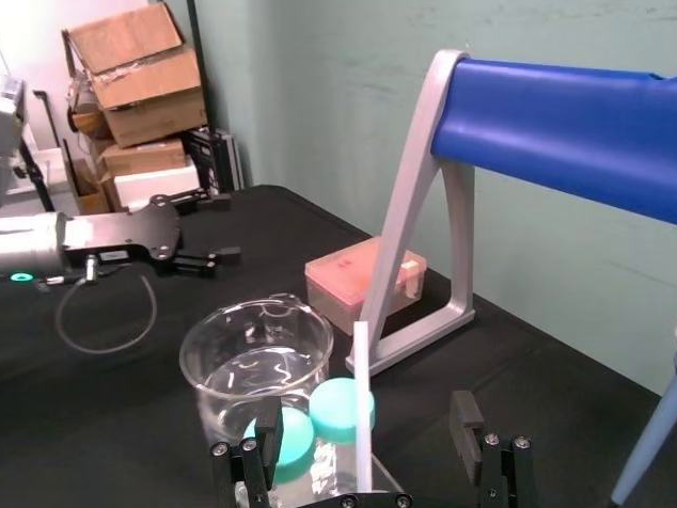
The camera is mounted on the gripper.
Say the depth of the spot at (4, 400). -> roughly 0.380 metres
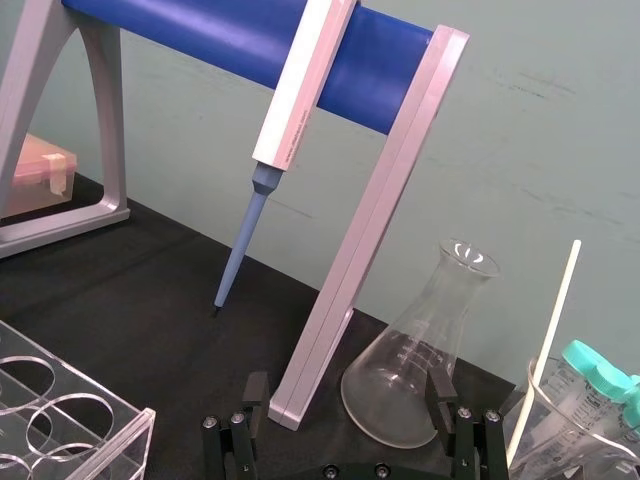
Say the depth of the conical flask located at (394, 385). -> roughly 0.270 metres
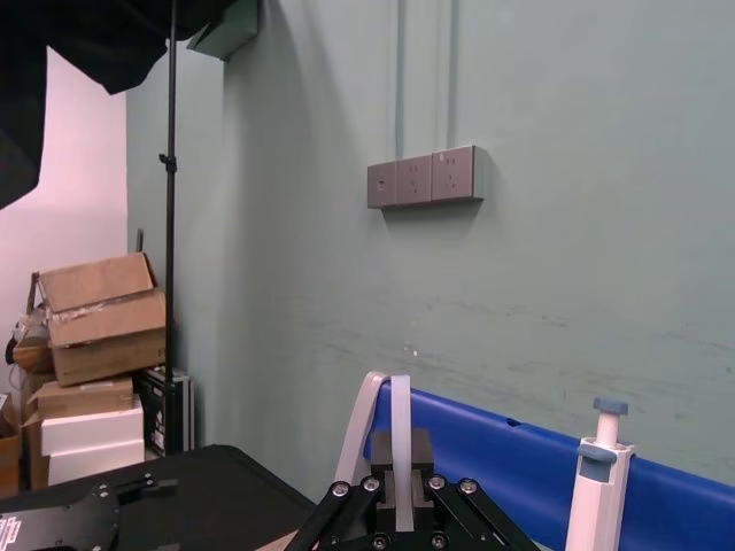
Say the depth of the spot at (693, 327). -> roughly 0.551 metres
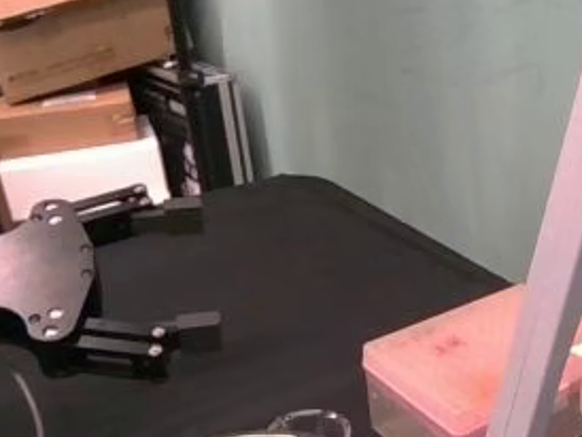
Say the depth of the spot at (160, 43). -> roughly 1.860 metres
